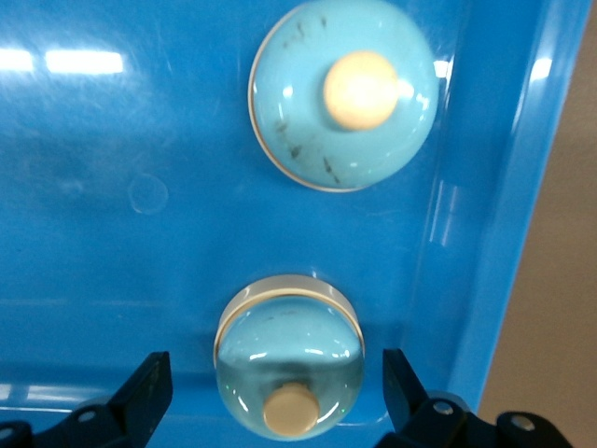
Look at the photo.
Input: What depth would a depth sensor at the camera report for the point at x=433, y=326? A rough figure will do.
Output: Around 15 centimetres
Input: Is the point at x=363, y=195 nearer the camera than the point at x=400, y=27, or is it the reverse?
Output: The point at x=400, y=27
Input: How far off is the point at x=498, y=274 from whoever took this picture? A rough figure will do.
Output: Around 13 centimetres
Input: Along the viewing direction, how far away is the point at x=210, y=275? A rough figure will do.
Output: Around 15 centimetres
